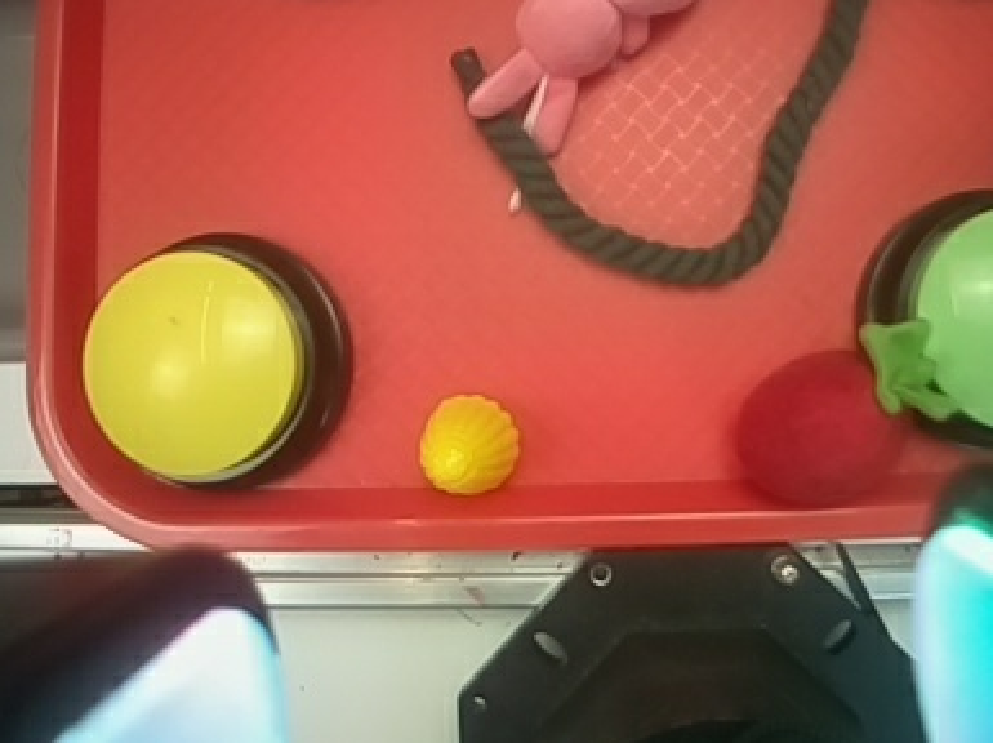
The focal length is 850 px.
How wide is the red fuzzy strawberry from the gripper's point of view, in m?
The true width of the red fuzzy strawberry is 0.047m.
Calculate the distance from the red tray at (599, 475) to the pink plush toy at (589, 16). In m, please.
Between the red tray and the pink plush toy, the distance is 0.150m.
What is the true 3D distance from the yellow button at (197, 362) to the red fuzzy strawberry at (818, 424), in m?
The 3D distance between the yellow button and the red fuzzy strawberry comes to 0.188m.
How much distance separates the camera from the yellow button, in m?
In this image, the depth of the yellow button is roughly 0.254m.
